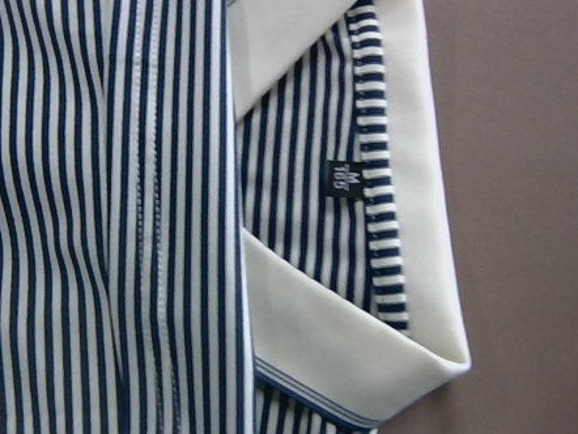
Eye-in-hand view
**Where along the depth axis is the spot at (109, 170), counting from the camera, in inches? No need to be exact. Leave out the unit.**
9

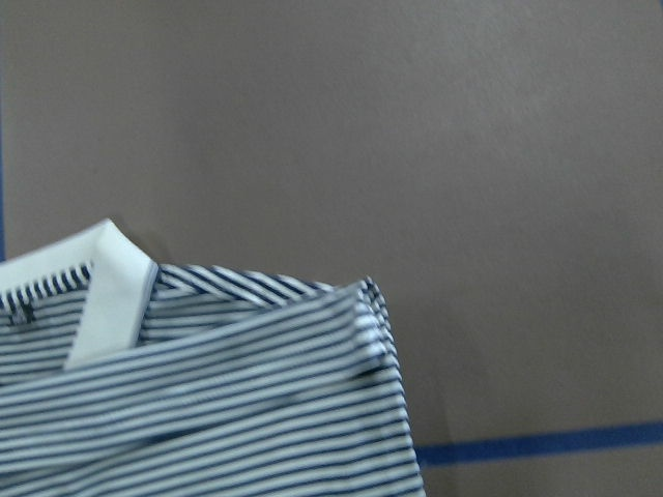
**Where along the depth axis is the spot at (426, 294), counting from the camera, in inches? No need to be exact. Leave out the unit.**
9

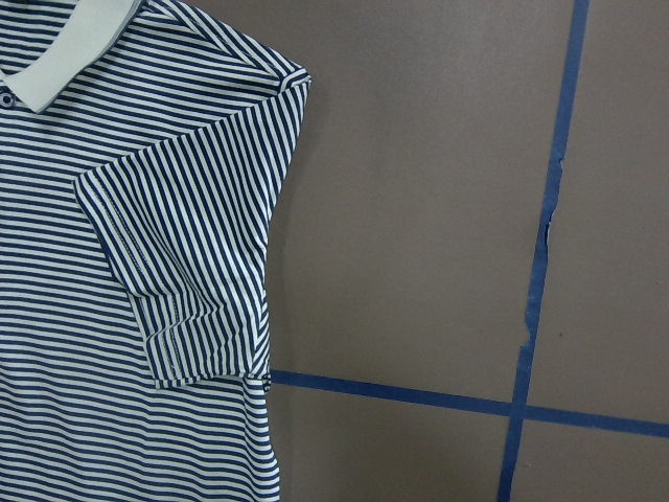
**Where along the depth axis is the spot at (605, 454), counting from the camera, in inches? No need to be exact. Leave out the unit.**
13

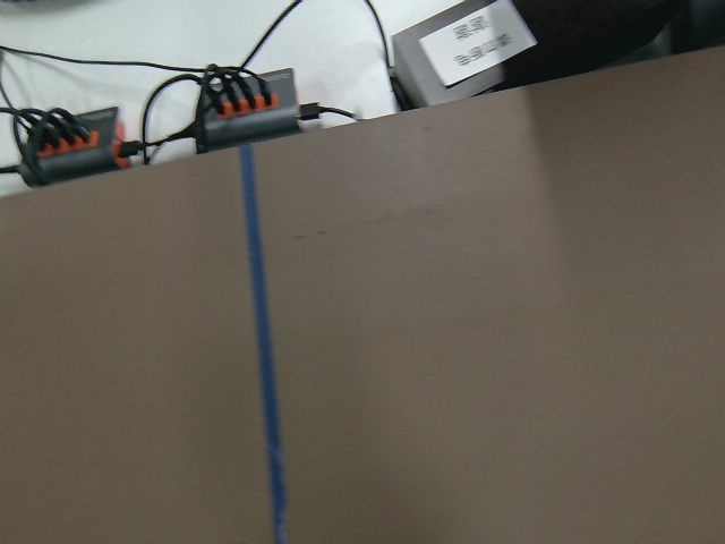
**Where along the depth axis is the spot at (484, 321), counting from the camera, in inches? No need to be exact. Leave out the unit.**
14

